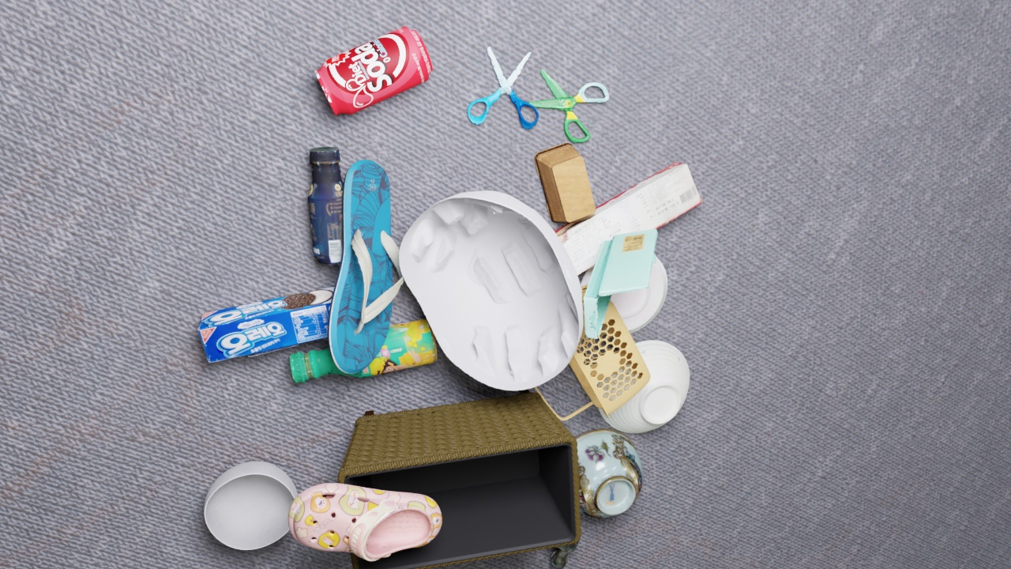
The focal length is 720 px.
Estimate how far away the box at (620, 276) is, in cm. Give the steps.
Endpoints: (634, 232), (597, 338)
Physical span ~ 15.9 cm
Apparent span = sqrt((634 - 597)**2 + (338 - 232)**2) = 112 px
Distance from the camera = focal length * physical span / apparent span = 720 * 15.9 / 112 = 102.2 cm
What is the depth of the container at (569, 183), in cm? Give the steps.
Endpoints: (554, 146), (577, 221)
Physical span ~ 11.7 cm
Apparent span = sqrt((577 - 554)**2 + (221 - 146)**2) = 78 px
Distance from the camera = focal length * physical span / apparent span = 720 * 11.7 / 78 = 108.0 cm
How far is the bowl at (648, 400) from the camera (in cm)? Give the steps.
Endpoints: (671, 344), (625, 432)
Physical span ~ 16.9 cm
Apparent span = sqrt((671 - 625)**2 + (432 - 344)**2) = 99 px
Distance from the camera = focal length * physical span / apparent span = 720 * 16.9 / 99 = 122.9 cm
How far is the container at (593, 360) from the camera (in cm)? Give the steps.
Endpoints: (632, 337), (560, 420)
Physical span ~ 17.2 cm
Apparent span = sqrt((632 - 560)**2 + (420 - 337)**2) = 110 px
Distance from the camera = focal length * physical span / apparent span = 720 * 17.2 / 110 = 112.6 cm
